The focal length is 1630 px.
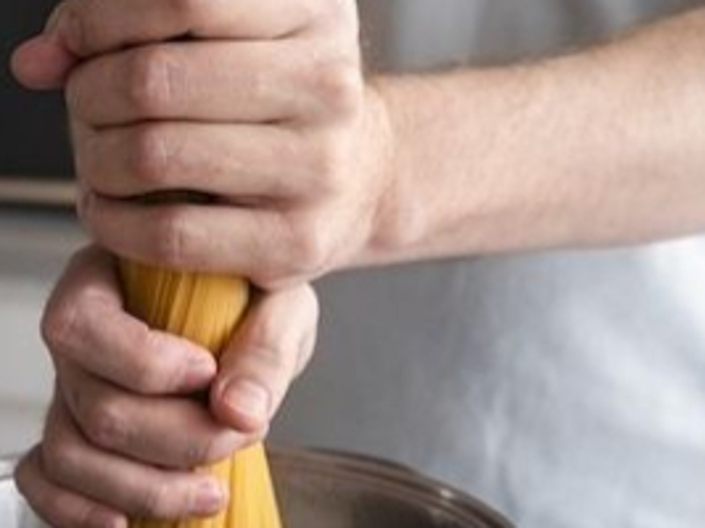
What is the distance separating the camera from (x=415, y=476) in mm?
568

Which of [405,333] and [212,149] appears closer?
[212,149]

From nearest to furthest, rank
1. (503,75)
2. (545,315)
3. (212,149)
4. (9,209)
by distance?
(212,149), (503,75), (545,315), (9,209)

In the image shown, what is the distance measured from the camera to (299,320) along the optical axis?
0.54 meters

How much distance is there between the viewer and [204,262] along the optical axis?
0.49 m

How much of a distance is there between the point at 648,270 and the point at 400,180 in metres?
0.32

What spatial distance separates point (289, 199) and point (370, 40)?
39 centimetres

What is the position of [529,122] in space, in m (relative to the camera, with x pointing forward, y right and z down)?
(0.56, 0.06, -0.05)

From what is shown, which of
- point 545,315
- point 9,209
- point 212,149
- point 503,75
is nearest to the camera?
point 212,149

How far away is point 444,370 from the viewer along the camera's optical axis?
2.74 feet

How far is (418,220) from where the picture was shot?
54 centimetres

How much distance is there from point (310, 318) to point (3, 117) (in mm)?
1394

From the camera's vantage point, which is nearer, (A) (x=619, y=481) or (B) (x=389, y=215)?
(B) (x=389, y=215)

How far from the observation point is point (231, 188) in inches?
19.0

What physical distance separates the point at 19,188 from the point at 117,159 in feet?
4.66

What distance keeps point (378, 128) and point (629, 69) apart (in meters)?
0.12

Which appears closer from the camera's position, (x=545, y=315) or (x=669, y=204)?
(x=669, y=204)

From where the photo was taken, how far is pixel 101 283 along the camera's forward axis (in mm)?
529

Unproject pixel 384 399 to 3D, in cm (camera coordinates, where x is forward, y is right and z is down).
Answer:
(85, 2, 7)

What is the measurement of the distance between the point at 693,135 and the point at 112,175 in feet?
0.71

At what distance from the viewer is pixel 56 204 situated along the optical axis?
6.14 feet

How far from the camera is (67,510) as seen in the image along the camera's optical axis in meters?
0.53

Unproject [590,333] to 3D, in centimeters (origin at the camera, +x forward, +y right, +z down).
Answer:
(82, 12, 4)
